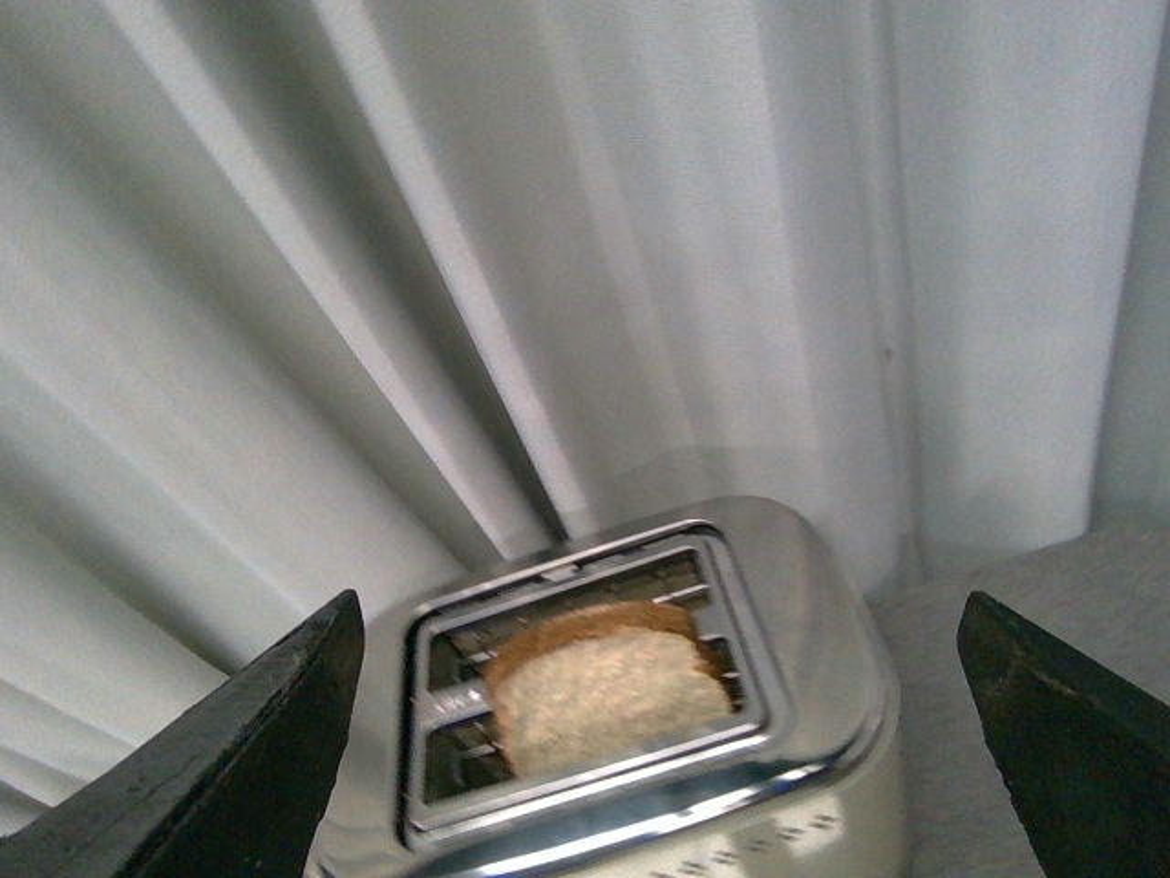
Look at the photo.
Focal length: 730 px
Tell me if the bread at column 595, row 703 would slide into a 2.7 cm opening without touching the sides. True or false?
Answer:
false
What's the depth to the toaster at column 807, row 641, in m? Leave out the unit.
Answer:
0.295
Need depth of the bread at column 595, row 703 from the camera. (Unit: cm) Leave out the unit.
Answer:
29.5
